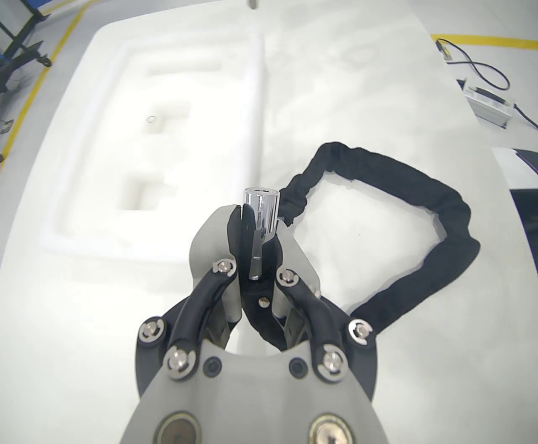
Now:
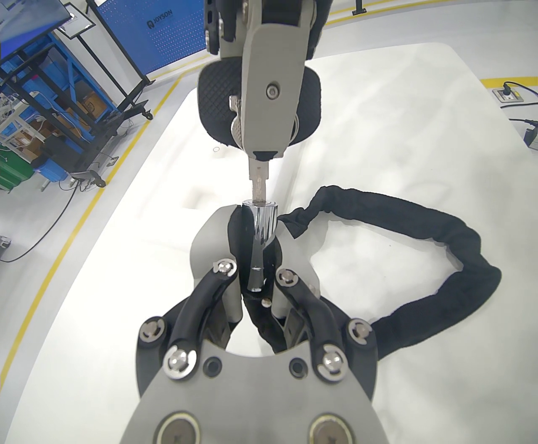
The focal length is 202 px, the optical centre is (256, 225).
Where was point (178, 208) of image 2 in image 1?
[112, 207]
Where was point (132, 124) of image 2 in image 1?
[25, 75]
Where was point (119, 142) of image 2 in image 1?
[12, 100]
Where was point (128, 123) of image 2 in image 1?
[20, 73]
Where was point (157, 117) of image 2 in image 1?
[57, 63]
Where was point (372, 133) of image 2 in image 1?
[335, 99]
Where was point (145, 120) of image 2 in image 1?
[42, 68]
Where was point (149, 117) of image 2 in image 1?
[47, 64]
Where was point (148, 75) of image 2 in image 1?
[39, 8]
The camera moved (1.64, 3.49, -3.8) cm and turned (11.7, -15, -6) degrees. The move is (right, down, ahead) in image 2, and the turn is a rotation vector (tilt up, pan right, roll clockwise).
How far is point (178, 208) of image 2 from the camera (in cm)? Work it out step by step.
Match in image 1: (112, 207)
Lens distortion: small
Corrected for the turn = (112, 207) rotated by (-11.7, 15, 6) degrees = (181, 238)
Parallax in y = 238 - 208 = 30 px
Pixels from centre = 238 - 225 = 13 px
Depth = (focal length * move down - pixels from centre * move ahead) / parallax = (202 * 3.49 - 13 * (-3.8)) / 30 = (704.98 - (-49.4)) / 30 = 754.38 / 30 = 25.1 cm
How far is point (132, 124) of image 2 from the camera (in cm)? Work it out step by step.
Match in image 1: (25, 75)
Lens distortion: too large to triangulate
Estimated depth: about 230.0 cm
